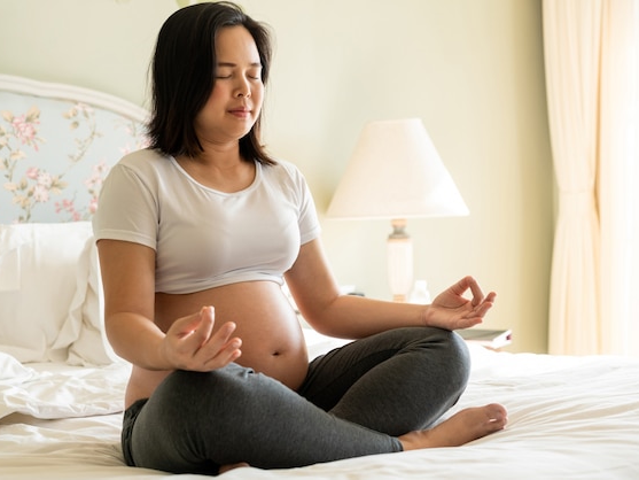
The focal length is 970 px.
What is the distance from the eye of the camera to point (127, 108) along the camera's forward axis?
2.90 m

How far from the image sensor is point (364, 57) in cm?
383

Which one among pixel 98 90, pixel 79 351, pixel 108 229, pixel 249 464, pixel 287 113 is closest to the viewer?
pixel 249 464

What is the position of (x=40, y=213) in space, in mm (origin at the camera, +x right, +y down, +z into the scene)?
(-767, -74, 2659)

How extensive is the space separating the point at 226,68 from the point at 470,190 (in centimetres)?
272

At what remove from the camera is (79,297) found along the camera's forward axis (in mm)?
2406

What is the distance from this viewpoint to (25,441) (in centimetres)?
159

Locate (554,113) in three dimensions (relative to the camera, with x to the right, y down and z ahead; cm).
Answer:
(110, -59, 449)

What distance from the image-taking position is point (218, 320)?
162 centimetres

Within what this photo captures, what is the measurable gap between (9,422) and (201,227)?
0.52 metres

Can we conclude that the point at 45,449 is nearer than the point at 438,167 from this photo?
Yes

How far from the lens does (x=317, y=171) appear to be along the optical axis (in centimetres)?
363

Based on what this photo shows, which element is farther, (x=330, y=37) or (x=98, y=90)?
(x=330, y=37)

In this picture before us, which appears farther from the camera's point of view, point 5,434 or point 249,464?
point 5,434

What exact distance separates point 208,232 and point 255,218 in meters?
0.11

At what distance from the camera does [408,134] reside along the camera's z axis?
350 centimetres

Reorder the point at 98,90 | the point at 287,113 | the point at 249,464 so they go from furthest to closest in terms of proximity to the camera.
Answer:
the point at 287,113, the point at 98,90, the point at 249,464

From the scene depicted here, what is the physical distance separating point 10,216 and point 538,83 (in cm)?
288

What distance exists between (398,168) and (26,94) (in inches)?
53.6

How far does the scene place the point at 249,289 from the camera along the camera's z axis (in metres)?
1.66

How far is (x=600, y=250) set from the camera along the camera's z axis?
14.4 ft

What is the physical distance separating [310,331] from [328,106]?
1111 mm

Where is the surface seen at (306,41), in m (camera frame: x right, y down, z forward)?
(-0.05, -0.73, 3.57)
